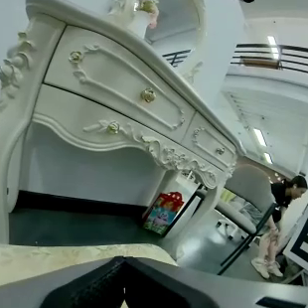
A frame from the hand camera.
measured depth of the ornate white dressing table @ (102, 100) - 28 cm
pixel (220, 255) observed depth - 114 cm
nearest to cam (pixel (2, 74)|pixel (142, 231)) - pixel (2, 74)
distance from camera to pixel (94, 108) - 27 cm
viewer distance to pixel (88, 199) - 81 cm
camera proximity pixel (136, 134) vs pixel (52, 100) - pixel (52, 100)
